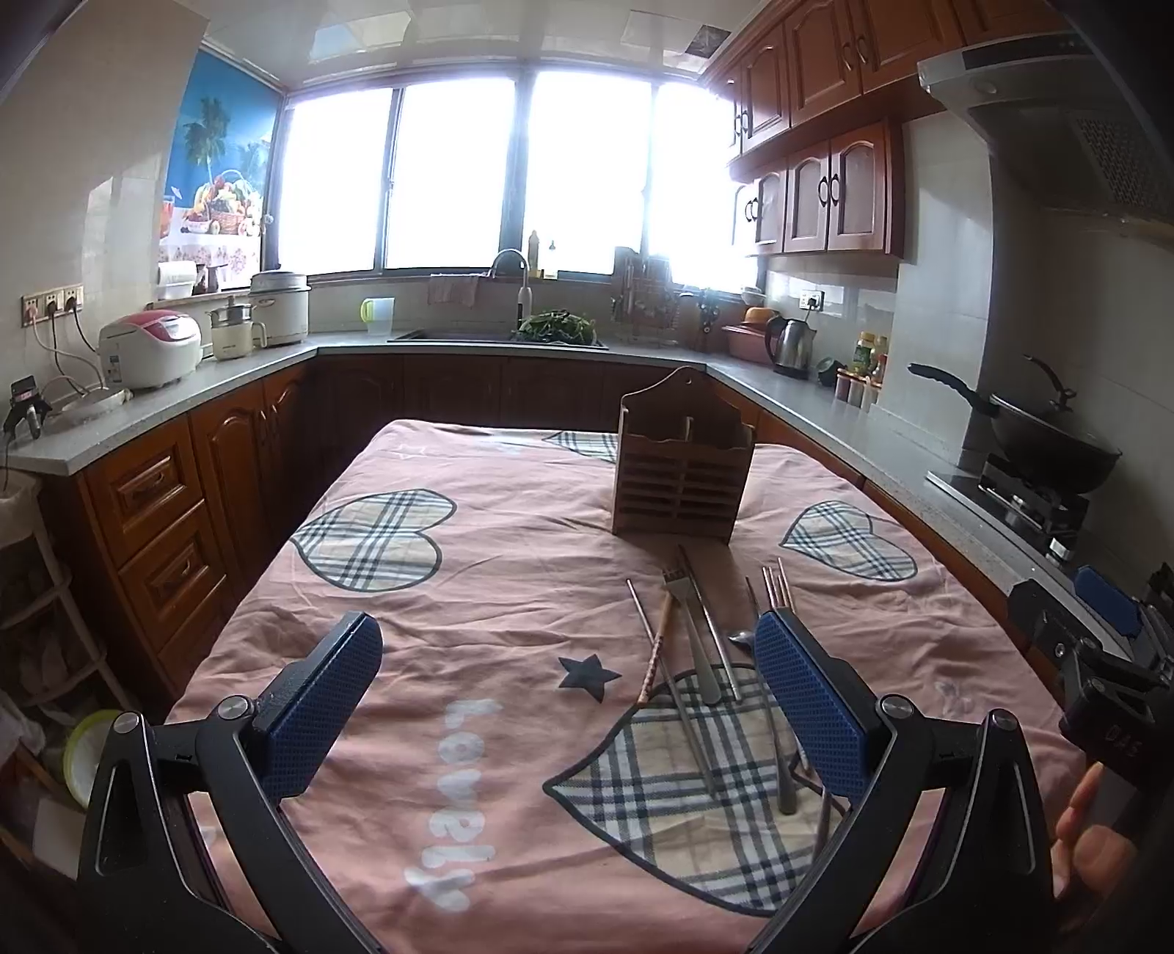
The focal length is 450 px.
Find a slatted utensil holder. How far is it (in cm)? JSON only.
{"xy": [687, 445], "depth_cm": 45.9}
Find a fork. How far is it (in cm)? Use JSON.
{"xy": [679, 584], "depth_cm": 41.6}
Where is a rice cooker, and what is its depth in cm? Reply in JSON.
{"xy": [279, 296], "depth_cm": 137.0}
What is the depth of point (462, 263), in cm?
203.0
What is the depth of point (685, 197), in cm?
193.3
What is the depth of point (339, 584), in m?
0.362
